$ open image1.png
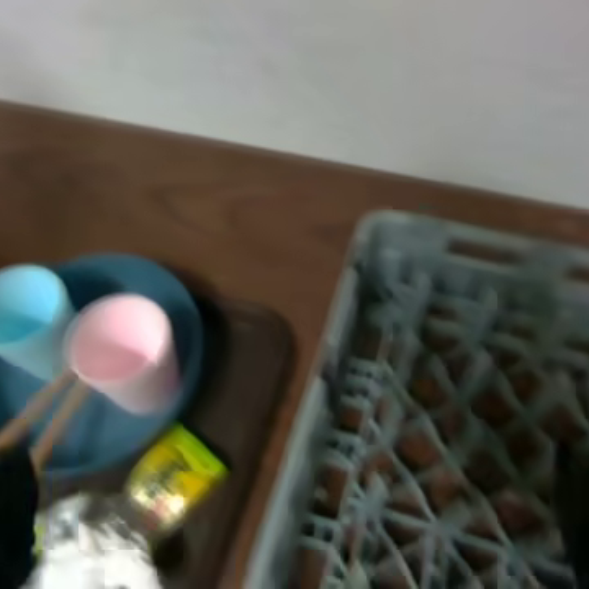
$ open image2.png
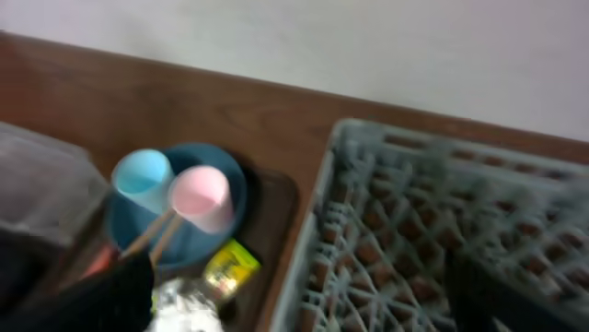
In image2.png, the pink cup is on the left.
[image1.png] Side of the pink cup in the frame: left.
